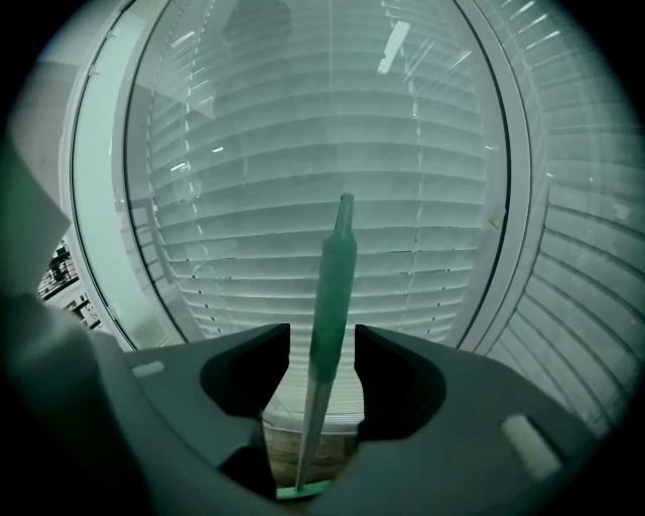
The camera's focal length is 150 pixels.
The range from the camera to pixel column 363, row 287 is 15 centimetres.
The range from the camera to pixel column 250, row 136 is 11 centimetres.
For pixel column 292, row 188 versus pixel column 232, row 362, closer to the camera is pixel column 232, row 362.
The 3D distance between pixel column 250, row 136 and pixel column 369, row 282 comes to 17 centimetres.
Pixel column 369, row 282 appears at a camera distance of 15 centimetres.
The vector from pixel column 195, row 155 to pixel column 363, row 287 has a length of 22 centimetres.
